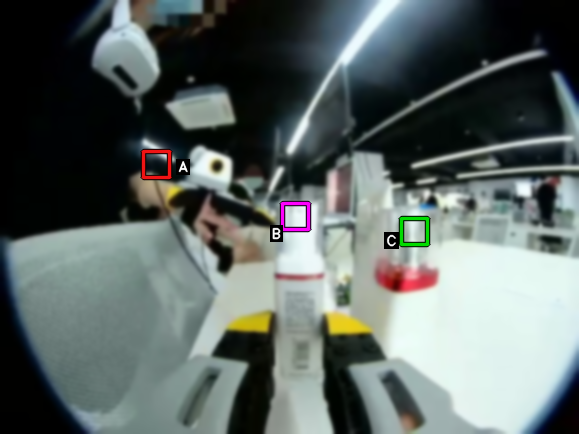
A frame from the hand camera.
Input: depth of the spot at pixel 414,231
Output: Around 3.8 inches.
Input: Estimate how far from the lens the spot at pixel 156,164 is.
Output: Around 180.0 inches.
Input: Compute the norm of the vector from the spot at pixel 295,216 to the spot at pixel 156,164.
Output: Around 263.2 inches.
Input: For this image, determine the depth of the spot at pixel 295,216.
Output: Around 3.9 inches.
